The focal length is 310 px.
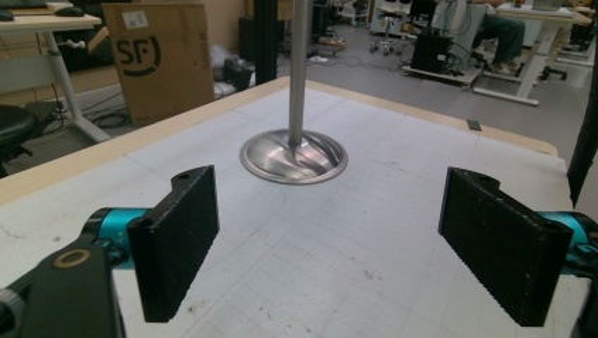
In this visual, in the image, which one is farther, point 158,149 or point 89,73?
point 89,73

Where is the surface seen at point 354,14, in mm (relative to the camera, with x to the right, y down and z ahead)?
(915, -2449, 4864)

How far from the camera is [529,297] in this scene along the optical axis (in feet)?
0.20

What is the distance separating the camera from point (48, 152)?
154.8 cm

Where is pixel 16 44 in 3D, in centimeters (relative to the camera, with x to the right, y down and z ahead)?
(-152.3, -66.8, 164.5)

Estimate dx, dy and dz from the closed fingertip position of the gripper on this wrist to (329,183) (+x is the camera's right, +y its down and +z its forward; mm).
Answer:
(28, 13, 264)

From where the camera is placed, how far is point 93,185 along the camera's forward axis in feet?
1.14

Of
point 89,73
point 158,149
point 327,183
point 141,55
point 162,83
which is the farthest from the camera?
point 89,73

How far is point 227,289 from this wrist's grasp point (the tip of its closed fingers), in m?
0.17

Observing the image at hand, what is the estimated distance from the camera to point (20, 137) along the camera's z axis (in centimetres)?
89.8

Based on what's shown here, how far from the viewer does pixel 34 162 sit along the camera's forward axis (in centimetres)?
146.9

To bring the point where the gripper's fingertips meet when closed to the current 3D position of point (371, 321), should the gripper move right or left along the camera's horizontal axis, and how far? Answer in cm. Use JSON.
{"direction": "right", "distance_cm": 4.5}

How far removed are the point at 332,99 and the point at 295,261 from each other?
0.42 meters

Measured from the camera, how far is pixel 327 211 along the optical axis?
1.086 feet

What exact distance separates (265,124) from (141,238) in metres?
0.45

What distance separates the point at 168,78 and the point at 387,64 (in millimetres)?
2690

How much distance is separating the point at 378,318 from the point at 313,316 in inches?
1.94

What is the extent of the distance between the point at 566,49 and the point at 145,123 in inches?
193.68

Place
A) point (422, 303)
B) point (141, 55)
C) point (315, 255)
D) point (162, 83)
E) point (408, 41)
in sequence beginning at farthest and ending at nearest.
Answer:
point (408, 41), point (162, 83), point (141, 55), point (315, 255), point (422, 303)

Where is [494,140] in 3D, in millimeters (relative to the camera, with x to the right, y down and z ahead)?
(333, -46, 512)

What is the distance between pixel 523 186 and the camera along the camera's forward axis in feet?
1.31

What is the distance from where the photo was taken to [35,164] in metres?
1.46

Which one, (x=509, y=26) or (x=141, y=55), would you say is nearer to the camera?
(x=141, y=55)

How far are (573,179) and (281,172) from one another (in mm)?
396

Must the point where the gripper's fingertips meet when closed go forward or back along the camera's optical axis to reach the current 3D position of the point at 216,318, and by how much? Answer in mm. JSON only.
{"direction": "forward", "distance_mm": 112}

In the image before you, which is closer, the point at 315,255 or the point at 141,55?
the point at 315,255

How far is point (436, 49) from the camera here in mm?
3156
